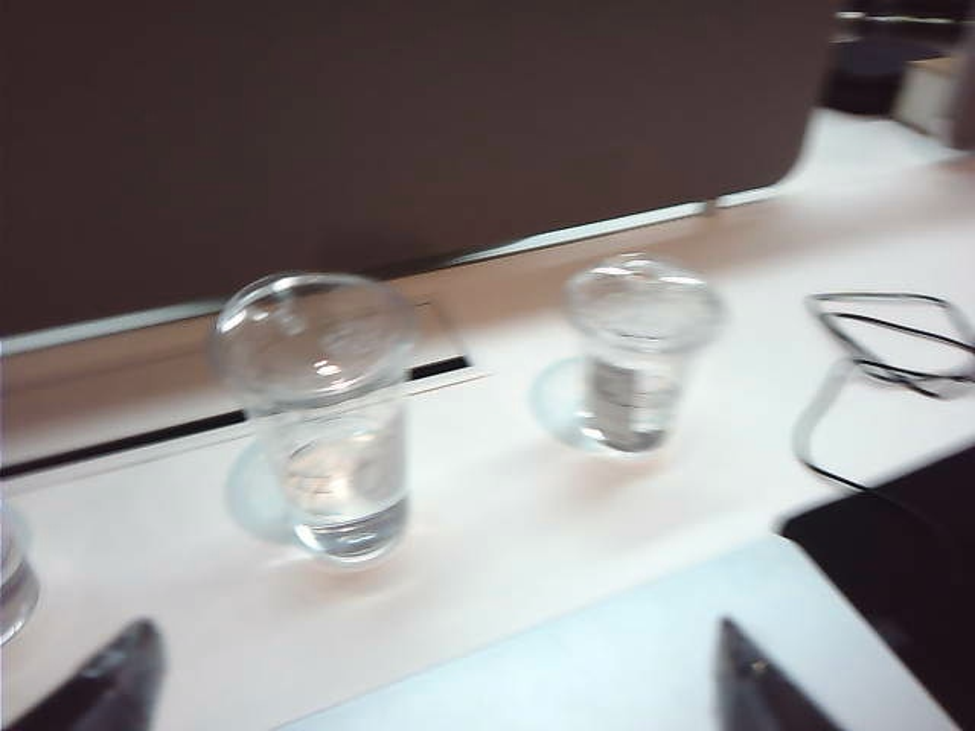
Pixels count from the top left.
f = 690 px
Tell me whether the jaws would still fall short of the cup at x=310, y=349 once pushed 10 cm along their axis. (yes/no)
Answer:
Yes.
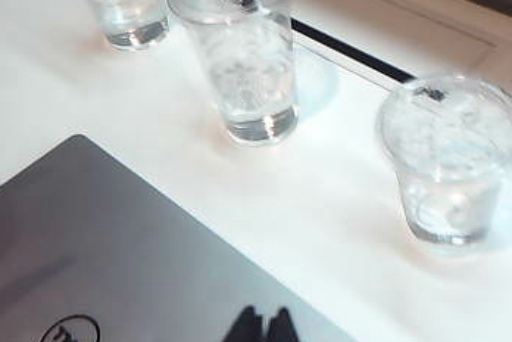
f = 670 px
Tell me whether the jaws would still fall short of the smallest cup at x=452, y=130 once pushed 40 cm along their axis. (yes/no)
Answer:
No.
